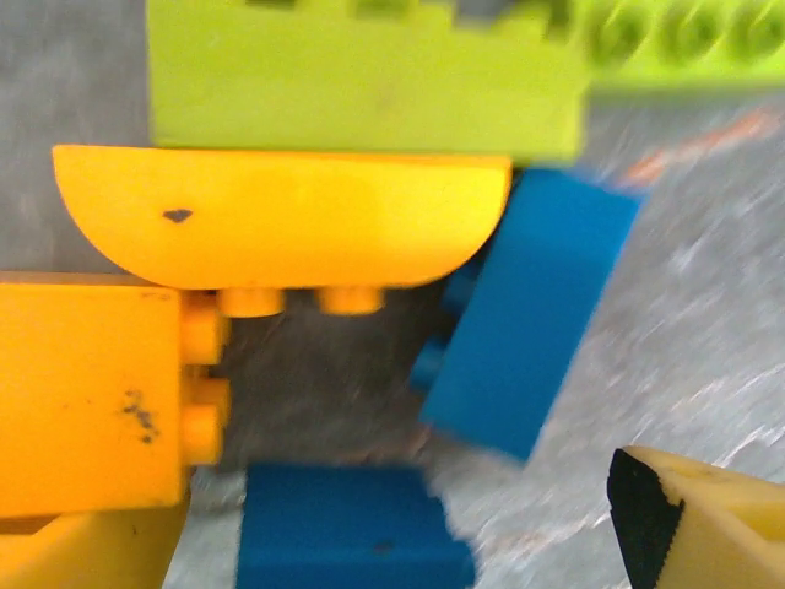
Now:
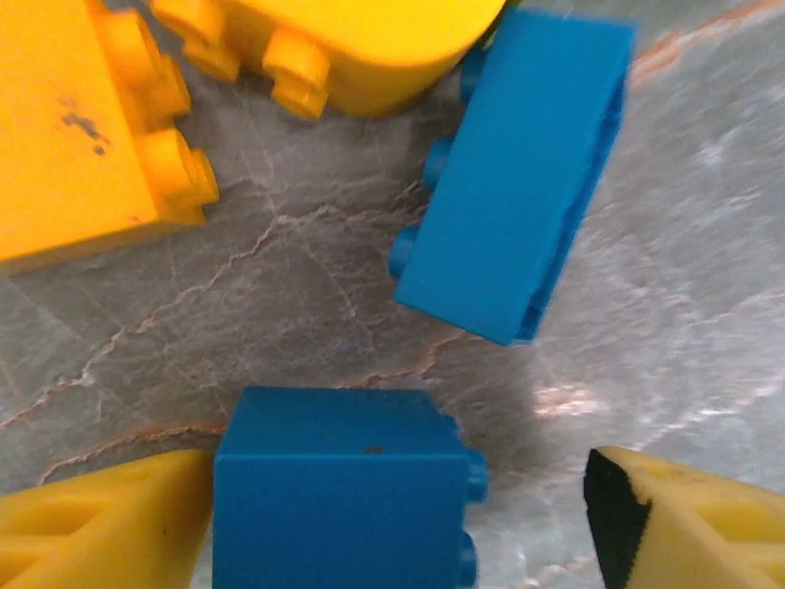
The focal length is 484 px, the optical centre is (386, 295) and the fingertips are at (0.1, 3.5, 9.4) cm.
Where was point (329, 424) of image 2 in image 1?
[336, 511]
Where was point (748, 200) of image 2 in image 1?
[713, 300]
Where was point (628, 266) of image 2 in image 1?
[607, 355]
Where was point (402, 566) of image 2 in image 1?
out of view
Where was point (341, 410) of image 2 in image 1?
[343, 495]
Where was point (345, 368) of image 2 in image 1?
[345, 445]
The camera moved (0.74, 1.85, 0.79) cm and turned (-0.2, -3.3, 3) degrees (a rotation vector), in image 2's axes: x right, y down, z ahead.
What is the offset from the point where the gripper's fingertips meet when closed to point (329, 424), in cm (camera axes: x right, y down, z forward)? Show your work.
In image 1: (336, 511)
Lens distortion: small
Without the rotation = (336, 511) rotated by (0.2, 3.3, -3) degrees = (375, 510)
Disparity in y = 510 − 424 = 86 px
Pixels from centre = 510 − 295 = 215 px
Depth = (focal length × move down − pixels from centre × move ahead) / disparity = (484 × 1.85 − 215 × 0.79) / 86 = (895.4 − 169.85) / 86 = 725.55 / 86 = 8.4 cm
Right of the camera = (x − centre x) × depth / focal length = (329 − 386) × 8.4 / 484 = -1.0 cm
Down from the camera = (y − centre y) × depth / focal length = (424 − 295) × 8.4 / 484 = 2.2 cm
Offset = (right, down, depth) − fingertips = (-1.0, 2.2, 8.4) − (0.1, 3.5, 9.4) = (-1.1, -1.3, -1.0) cm
Between the fingers? maybe
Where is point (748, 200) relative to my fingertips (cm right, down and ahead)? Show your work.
In image 1: (713, 300)
Lens distortion: small
Without the rotation = (713, 300) rotated by (0.2, 3.3, -3) degrees = (755, 280)
Disparity in y = 280 − 200 = 80 px
Pixels from centre = 280 − 295 = -15 px
Depth = (focal length × move down − pixels from centre × move ahead) / disparity = (484 × 1.85 − (-15) × 0.79) / 80 = (895.4 − (-11.85)) / 80 = 907.25 / 80 = 11.3 cm
Right of the camera = (x − centre x) × depth / focal length = (748 − 386) × 11.3 / 484 = 8.5 cm
Down from the camera = (y − centre y) × depth / focal length = (200 − 295) × 11.3 / 484 = -2.2 cm
Offset = (right, down, depth) − fingertips = (8.5, -2.2, 11.3) − (0.1, 3.5, 9.4) = (8.4, -5.7, 1.9) cm
Between the fingers? no
